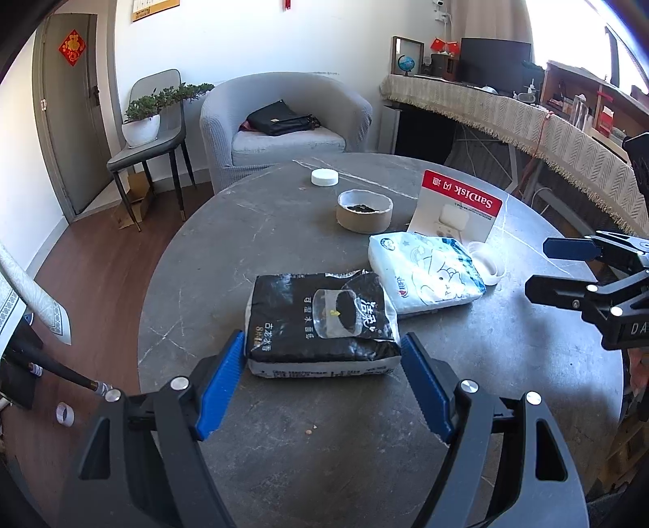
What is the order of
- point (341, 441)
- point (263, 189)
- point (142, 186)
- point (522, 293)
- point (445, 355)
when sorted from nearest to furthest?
point (341, 441)
point (445, 355)
point (522, 293)
point (263, 189)
point (142, 186)

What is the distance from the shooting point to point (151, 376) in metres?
0.107

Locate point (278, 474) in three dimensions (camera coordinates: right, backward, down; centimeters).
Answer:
(-1.9, -8.0, 9.0)

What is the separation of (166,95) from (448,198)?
1.352 m

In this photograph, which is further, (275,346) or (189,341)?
(189,341)

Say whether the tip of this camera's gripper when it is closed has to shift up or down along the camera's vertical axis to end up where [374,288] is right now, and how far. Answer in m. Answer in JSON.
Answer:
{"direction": "up", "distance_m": 0.025}

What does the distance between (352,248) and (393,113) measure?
1.457 metres

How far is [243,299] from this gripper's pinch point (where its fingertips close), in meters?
0.056

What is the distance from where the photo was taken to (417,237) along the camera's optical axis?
0.164 m

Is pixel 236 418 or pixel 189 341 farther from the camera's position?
pixel 189 341

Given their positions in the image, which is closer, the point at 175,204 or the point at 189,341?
the point at 189,341

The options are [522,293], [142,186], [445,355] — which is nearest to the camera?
[445,355]

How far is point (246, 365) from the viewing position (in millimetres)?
120

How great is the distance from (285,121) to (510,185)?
112.2 cm

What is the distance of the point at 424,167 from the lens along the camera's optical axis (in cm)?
33.6

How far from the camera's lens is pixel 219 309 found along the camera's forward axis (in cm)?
14.5

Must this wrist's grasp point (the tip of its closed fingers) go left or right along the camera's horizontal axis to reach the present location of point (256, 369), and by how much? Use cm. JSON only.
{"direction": "left", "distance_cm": 3.0}

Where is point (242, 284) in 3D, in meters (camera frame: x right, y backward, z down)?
(-0.053, -0.161, 0.010)

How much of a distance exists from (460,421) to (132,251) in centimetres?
134.4

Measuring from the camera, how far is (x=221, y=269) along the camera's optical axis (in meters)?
0.170

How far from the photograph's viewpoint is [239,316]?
14.2 cm

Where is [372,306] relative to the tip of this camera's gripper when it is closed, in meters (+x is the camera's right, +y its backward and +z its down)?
(0.025, 0.011, -0.016)

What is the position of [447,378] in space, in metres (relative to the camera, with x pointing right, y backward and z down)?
(0.045, -0.076, 0.040)

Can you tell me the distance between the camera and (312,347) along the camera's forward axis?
0.343 feet

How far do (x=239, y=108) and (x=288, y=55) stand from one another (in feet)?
1.538

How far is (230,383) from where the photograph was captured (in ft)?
0.289

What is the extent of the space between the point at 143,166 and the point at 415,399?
1.717m
